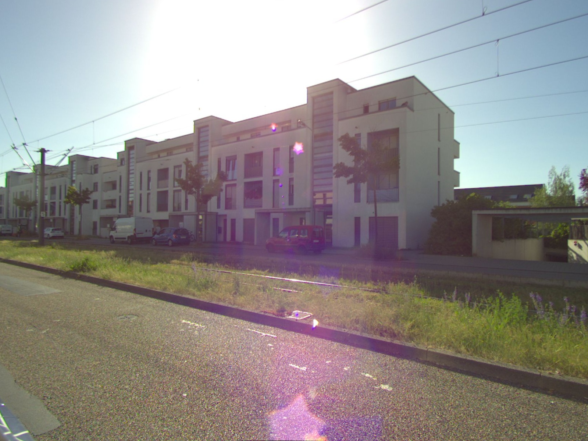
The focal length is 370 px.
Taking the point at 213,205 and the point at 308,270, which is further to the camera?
the point at 213,205

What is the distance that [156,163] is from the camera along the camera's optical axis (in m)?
45.2

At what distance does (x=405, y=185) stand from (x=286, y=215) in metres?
11.2

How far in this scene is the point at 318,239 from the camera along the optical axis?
2179 cm

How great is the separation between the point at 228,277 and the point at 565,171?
56392 millimetres

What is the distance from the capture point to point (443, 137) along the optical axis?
3289 cm

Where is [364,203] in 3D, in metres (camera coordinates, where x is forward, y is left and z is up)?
(27.68, -5.27, 1.21)

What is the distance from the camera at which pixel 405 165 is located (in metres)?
25.8

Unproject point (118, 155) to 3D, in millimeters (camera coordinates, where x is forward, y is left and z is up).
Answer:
(54132, 26235, 9418)

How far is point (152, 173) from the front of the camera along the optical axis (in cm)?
4589

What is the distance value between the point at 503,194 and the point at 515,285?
6505cm

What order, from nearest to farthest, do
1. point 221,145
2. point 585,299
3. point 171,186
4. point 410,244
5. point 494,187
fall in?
point 585,299, point 410,244, point 221,145, point 171,186, point 494,187

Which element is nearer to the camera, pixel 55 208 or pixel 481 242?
pixel 481 242

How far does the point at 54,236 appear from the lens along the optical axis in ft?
153

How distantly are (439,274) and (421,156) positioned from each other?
58.7 ft

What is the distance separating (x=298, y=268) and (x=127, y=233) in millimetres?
25483

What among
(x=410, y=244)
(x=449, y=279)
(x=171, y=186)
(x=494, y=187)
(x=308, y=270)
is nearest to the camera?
(x=449, y=279)

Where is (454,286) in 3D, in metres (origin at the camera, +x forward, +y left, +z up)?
(9.38, -4.03, -1.62)

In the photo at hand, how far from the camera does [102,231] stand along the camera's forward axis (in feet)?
153

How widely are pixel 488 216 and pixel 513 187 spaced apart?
5402cm

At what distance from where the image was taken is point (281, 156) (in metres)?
32.8

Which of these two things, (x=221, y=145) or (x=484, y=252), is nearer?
(x=484, y=252)

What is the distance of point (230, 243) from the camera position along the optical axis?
33662 millimetres
